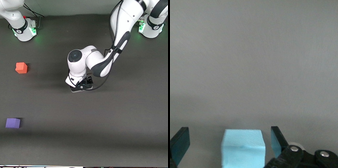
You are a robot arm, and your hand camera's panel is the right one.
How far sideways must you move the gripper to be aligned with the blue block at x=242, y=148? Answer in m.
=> Just about 0.015 m right.
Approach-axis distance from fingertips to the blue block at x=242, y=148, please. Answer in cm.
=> Roughly 1.7 cm ahead of the tips.
